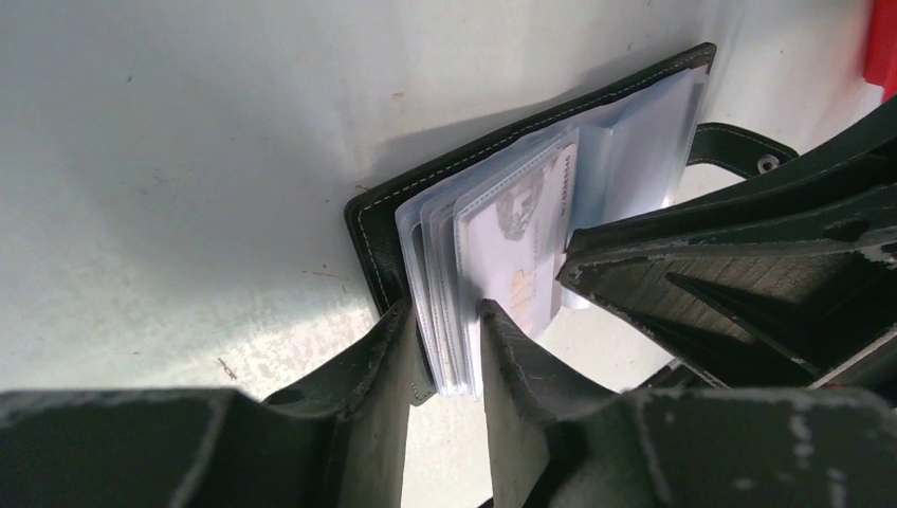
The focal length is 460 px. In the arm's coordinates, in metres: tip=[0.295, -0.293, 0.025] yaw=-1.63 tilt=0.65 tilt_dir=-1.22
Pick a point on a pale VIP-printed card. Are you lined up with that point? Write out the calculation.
Pale VIP-printed card: at (512, 224)
Where the gripper would land if it went straight down: (446, 309)
Gap right in the picture ≈ 0.023 m
Gap up in the picture ≈ 0.026 m
Picture right, in the arm's axes = (cos(yaw), sin(yaw)) = (cos(-1.63), sin(-1.63)) = (-0.059, -0.998)
Picture up, in the arm's axes = (-sin(yaw), cos(yaw)) = (0.998, -0.059)
Move = gap right * picture right + gap up * picture up = 0.023 * (-0.059, -0.998) + 0.026 * (0.998, -0.059) = (0.025, -0.024) m
Target = tip + move = (0.295, -0.293) + (0.025, -0.024) = (0.320, -0.317) m
Distance to move = sqrt(0.025^2 + (-0.024)^2) = 0.035 m
Lined up (within 0.02 m)? 0.035 >= 0.02, so no
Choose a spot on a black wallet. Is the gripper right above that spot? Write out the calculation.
Black wallet: at (727, 147)
Where the gripper would land if it went straight down: (446, 309)
Gap right in the picture ≈ 0.153 m
Gap up in the picture ≈ 0.020 m
Picture right, in the arm's axes = (cos(yaw), sin(yaw)) = (cos(-1.63), sin(-1.63)) = (-0.059, -0.998)
Picture up, in the arm's axes = (-sin(yaw), cos(yaw)) = (0.998, -0.059)
Move = gap right * picture right + gap up * picture up = 0.153 * (-0.059, -0.998) + 0.020 * (0.998, -0.059) = (0.011, -0.154) m
Target = tip + move = (0.295, -0.293) + (0.011, -0.154) = (0.306, -0.447) m
Distance to move = sqrt(0.011^2 + (-0.154)^2) = 0.154 m
Lined up (within 0.02 m)? 0.154 >= 0.02, so no
